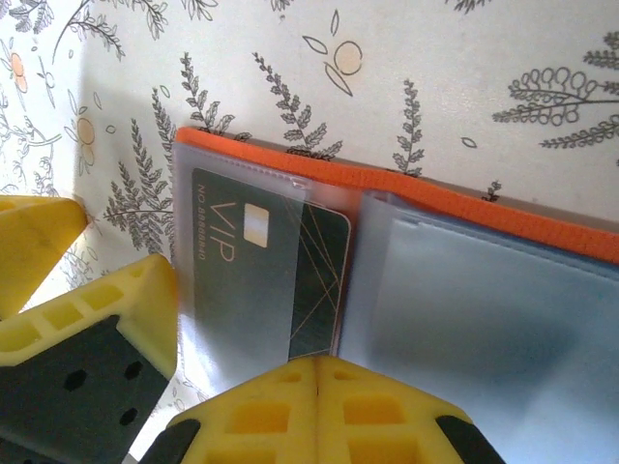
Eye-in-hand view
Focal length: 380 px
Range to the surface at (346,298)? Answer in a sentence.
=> I'd estimate 10.1 cm.
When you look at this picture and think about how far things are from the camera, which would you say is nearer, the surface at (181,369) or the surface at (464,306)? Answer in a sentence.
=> It's the surface at (464,306).
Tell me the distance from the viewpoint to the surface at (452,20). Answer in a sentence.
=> That's 7.3 cm.
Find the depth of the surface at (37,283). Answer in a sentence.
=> I'd estimate 17.5 cm.
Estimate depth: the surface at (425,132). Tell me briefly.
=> Estimated at 8.2 cm.
